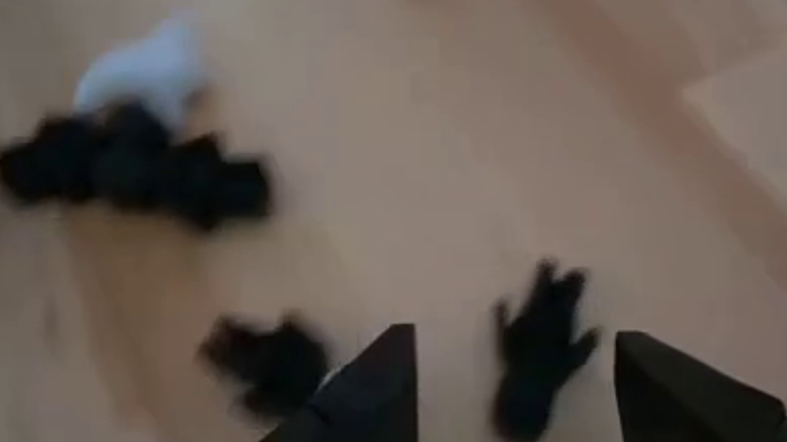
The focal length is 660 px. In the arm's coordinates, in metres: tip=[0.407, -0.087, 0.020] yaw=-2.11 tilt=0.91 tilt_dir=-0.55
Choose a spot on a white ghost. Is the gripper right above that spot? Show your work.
White ghost: at (149, 70)
Spot straight below the gripper: (549, 384)
Error right in the image ≈ -0.087 m
Error up in the image ≈ 0.070 m
Image right, in the arm's axes = (cos(yaw), sin(yaw)) = (cos(-2.11), sin(-2.11)) = (-0.513, -0.858)
Image up, in the arm's axes = (-sin(yaw), cos(yaw)) = (0.858, -0.513)
Move = error right × image right + error up × image up = -0.087 × (-0.513, -0.858) + 0.070 × (0.858, -0.513) = (0.105, 0.039) m
New position = tip + move = (0.407, -0.087) + (0.105, 0.039) = (0.512, -0.048) m
Distance to move = √(0.105² + 0.039²) = 0.112 m
Lined up (within 0.02 m)? 0.112 ≥ 0.02, so no
